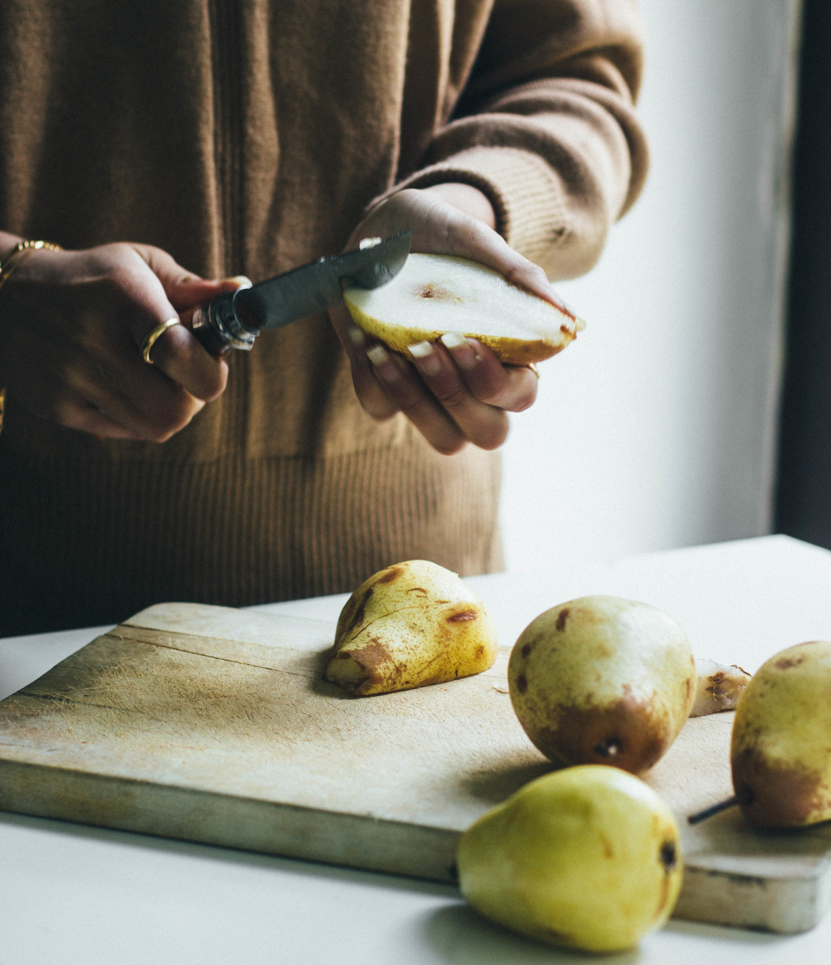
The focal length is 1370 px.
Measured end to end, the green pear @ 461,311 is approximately 0.108 meters.
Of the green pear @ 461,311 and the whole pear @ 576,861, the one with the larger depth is the green pear.
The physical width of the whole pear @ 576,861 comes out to 0.070 meters.
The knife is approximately 0.021 meters in width.
